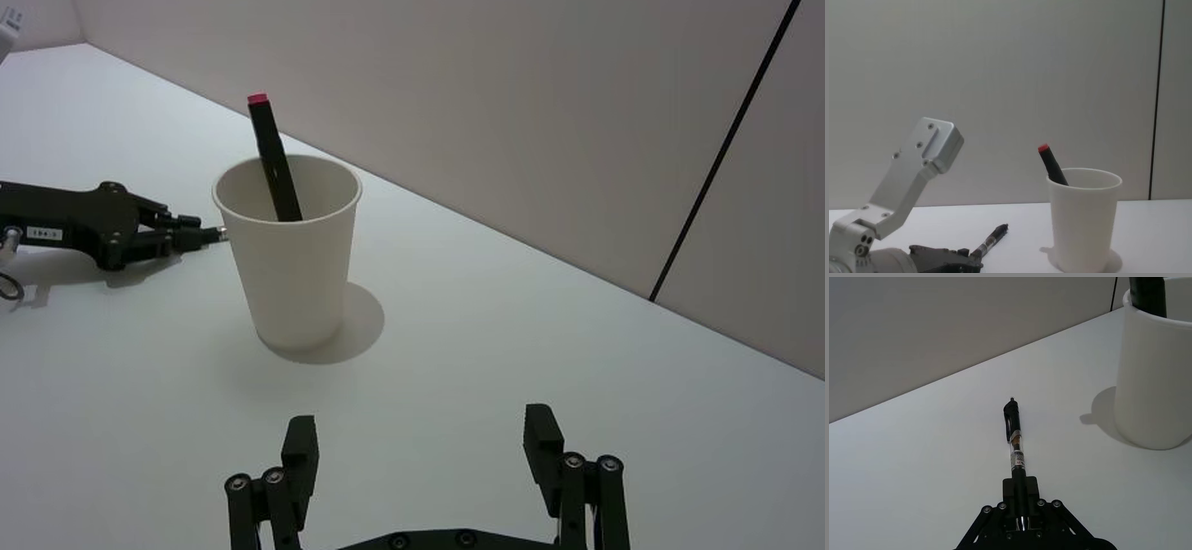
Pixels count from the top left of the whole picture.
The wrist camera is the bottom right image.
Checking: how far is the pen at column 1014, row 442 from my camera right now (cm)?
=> around 20.2 centimeters
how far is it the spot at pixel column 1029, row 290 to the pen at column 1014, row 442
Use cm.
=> around 23.4 centimeters
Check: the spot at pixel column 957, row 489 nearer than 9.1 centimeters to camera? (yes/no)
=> no
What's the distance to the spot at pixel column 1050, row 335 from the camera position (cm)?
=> around 38.7 centimeters
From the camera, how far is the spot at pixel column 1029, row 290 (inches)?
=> around 12.6 inches
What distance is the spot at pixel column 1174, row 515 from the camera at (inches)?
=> around 6.0 inches
